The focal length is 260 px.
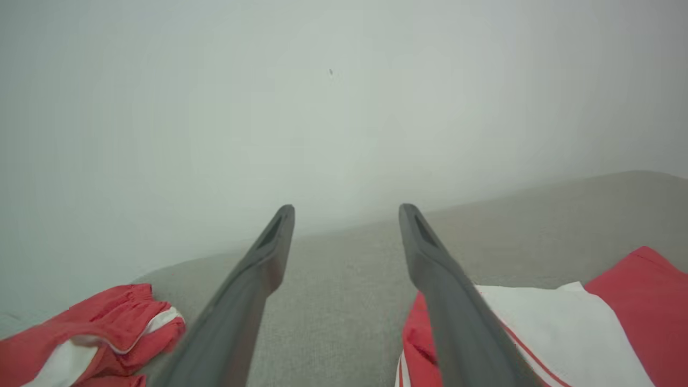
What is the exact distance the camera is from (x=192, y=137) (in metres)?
0.481

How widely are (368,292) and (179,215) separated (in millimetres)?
449

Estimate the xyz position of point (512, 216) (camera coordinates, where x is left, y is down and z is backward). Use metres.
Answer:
(-0.271, 0.017, -0.413)

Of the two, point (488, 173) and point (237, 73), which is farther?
point (488, 173)

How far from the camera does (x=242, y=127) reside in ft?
1.594

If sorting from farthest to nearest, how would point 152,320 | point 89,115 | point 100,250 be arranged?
point 100,250
point 89,115
point 152,320

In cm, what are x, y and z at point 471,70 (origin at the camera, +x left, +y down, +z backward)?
(-24.8, -26.5, -49.9)

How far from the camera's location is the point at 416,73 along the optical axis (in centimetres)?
48.7

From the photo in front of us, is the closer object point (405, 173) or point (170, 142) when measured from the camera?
point (170, 142)

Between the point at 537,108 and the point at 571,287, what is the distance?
44.1 centimetres

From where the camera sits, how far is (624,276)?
0.886 feet

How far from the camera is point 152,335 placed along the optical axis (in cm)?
26.6

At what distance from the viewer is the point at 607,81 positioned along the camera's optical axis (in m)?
0.544

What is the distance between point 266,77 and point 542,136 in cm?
60.8

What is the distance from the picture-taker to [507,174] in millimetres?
610

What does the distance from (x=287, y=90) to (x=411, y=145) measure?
270 millimetres

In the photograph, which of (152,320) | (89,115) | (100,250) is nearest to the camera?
(152,320)

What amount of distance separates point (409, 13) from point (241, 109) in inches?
13.49

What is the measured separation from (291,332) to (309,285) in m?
0.068

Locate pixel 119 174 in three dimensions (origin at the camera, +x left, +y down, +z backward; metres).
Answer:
(0.435, -0.061, -0.488)

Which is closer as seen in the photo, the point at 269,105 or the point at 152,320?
the point at 152,320

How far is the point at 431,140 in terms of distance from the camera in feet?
1.799

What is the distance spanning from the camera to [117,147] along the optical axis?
468 mm
